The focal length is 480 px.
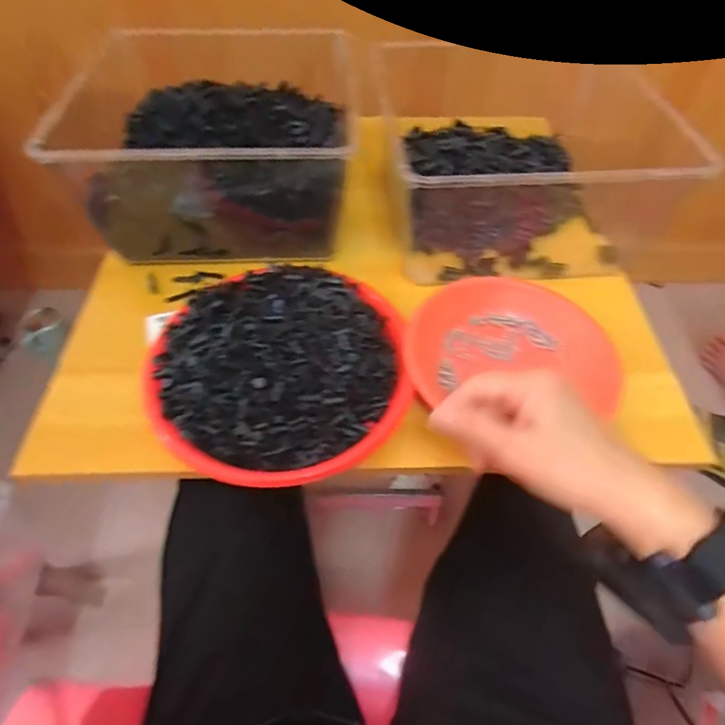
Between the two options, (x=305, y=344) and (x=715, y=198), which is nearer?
(x=305, y=344)

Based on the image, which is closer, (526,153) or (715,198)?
(526,153)

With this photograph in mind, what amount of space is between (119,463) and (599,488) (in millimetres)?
417

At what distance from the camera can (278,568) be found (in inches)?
15.76

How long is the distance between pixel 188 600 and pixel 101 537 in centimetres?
51.7

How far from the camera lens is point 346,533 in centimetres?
90.9

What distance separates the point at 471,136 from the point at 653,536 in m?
0.561

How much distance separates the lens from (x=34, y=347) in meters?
0.844

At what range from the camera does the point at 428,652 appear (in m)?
0.457

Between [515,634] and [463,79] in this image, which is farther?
[463,79]

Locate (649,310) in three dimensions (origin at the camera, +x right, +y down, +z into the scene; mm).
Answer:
(728, -132, 1218)

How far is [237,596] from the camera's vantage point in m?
0.386

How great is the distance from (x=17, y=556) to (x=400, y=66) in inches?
37.25

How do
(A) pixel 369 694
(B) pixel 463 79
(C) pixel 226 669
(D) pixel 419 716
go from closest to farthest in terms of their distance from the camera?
(C) pixel 226 669 < (D) pixel 419 716 < (A) pixel 369 694 < (B) pixel 463 79

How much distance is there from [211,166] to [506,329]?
0.406 meters

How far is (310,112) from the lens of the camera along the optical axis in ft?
2.207

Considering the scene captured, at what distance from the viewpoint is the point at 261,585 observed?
393mm

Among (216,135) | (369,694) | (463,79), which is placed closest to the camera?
(369,694)

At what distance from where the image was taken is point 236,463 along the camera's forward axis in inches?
15.10

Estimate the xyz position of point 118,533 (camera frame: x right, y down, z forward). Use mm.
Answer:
(-421, 294, 827)

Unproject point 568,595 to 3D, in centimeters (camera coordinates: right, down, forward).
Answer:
(20.0, 22.7, 46.6)

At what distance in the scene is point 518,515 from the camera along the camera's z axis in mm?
492

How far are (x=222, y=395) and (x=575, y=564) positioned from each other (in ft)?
1.236
